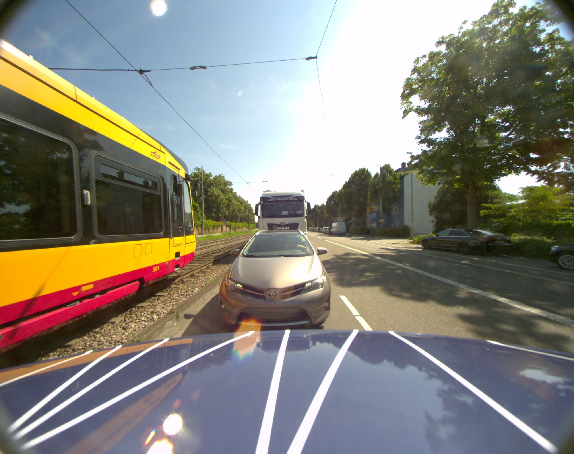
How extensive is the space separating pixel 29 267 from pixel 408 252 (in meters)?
14.6

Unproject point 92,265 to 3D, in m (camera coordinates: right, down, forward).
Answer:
(-2.69, 0.49, 2.77)

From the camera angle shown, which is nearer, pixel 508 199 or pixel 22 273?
pixel 22 273

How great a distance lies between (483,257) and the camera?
10.8 meters

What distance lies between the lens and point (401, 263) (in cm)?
862

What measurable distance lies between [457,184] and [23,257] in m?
22.4

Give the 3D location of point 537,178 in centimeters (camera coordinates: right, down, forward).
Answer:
(2742, -555, 2214)

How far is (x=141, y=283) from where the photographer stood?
12.3ft

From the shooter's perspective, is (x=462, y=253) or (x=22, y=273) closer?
(x=22, y=273)

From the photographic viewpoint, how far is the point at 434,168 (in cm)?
1319

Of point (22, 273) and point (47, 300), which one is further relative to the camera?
point (47, 300)

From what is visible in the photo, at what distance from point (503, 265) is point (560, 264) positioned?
150 centimetres

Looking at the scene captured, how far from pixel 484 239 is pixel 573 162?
26.0 metres

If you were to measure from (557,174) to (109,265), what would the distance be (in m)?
37.0

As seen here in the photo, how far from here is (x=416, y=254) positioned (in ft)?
38.3

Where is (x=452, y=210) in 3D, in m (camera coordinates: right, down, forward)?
(15.86, -1.85, 19.49)

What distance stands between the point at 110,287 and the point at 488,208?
25811 millimetres

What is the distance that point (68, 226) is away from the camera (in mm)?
2643

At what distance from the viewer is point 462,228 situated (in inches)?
762

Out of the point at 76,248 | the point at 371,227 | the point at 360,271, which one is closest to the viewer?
the point at 76,248

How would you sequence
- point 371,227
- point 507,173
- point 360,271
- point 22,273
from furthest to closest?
point 371,227, point 507,173, point 360,271, point 22,273

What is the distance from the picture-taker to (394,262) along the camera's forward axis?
882 cm

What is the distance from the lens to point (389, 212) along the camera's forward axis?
31452mm
